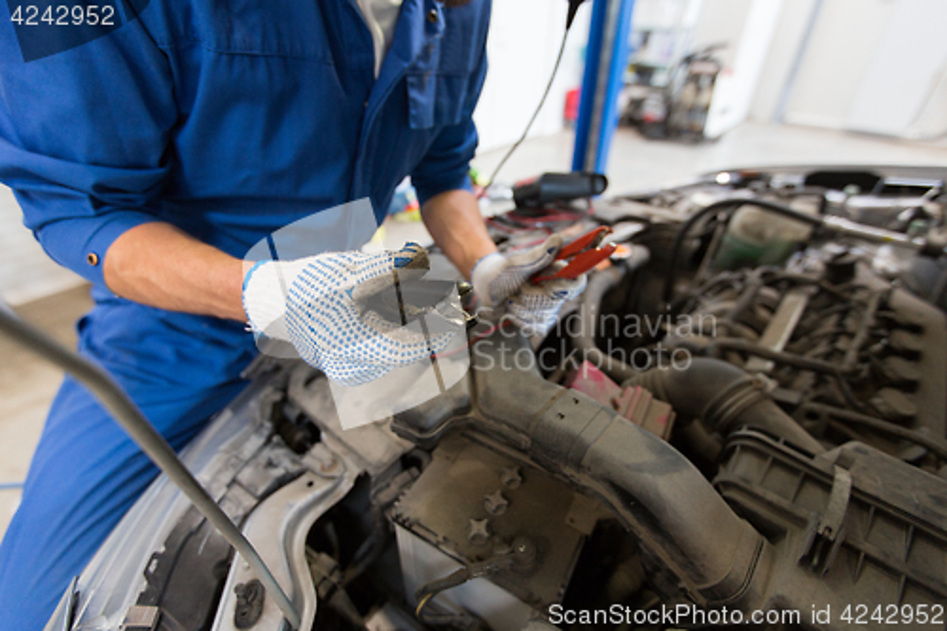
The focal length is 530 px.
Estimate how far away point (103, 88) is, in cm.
47.9
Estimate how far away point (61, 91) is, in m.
0.47
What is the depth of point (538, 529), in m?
0.50
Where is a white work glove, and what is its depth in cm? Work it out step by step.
Position in the image: (338, 311)
Endpoints: (243, 290), (451, 334)
Span in the image = sqrt((451 - 243)**2 + (334 - 290)**2) = 213 px
Physical span ~ 18.0 cm
Depth = focal length * physical span / span in the image = 530 * 18.0 / 213 = 44.8 cm
